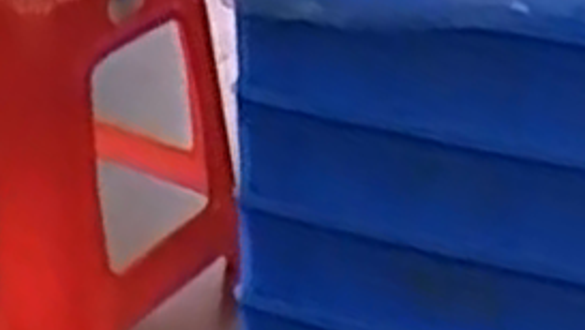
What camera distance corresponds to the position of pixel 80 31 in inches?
65.38

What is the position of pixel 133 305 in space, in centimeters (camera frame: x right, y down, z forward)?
(-17.7, 15.7, 174.5)

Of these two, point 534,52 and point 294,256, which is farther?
point 294,256

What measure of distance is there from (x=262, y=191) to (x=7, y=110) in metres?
0.438

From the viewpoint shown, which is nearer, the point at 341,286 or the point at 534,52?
the point at 534,52

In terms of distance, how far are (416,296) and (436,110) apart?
0.182 metres

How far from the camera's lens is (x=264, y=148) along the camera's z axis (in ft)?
4.373

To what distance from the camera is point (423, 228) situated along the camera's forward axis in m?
1.296

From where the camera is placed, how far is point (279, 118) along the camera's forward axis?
1.308 m

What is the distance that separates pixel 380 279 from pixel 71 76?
492 millimetres

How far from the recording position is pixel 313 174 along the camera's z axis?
1316mm

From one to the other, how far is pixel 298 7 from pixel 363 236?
20.9 cm

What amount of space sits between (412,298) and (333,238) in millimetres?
85

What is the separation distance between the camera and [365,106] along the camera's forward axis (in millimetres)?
1260

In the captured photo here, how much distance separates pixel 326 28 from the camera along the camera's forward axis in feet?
4.100

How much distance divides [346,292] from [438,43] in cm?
25.9

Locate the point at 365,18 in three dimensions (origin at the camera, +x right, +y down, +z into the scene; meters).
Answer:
(0.058, -0.118, 1.233)

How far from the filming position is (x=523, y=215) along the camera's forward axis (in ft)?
4.088

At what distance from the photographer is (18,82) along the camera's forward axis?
1659 mm

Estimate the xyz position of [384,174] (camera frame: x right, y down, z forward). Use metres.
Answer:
(0.077, 0.008, 1.282)
